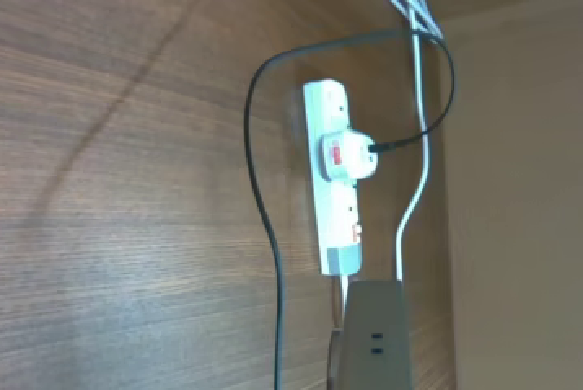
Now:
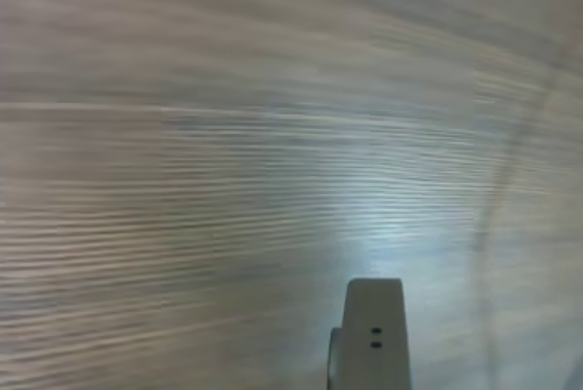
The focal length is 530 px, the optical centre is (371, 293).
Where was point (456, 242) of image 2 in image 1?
[43, 220]
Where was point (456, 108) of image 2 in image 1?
[23, 109]
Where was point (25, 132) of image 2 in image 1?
out of view
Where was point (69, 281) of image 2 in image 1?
out of view
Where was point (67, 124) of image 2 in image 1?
out of view
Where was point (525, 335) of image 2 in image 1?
[148, 303]
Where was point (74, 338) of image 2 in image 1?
out of view
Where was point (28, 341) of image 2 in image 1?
out of view
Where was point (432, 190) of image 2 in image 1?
[3, 174]
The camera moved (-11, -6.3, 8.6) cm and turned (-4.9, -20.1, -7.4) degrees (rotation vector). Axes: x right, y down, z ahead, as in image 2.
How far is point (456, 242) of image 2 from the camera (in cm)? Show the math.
Same point in image 1: (43, 220)
Lens distortion: small
With the camera's turn undone = (43, 220) rotated by (4.9, 20.1, 7.4) degrees = (271, 160)
Disparity in x = 271 - 456 = -185 px
Pixels from centre = 271 - 371 = -100 px
Depth = (focal length * move right - pixels from centre * move ahead) / disparity = (530 * (-11) - (-100) * 8.6) / (-185) = (-5830 - (-860)) / (-185) = -4970 / (-185) = 26.9 cm
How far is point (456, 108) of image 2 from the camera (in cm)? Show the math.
Same point in image 1: (23, 109)
Lens distortion: small
With the camera's turn undone = (23, 109) rotated by (4.9, 20.1, 7.4) degrees = (265, 58)
Disparity in x = 265 - 456 = -191 px
Pixels from centre = 265 - 371 = -106 px
Depth = (focal length * move right - pixels from centre * move ahead) / disparity = (530 * (-11) - (-106) * 8.6) / (-191) = (-5830 - (-911.6)) / (-191) = -4918.4 / (-191) = 25.8 cm
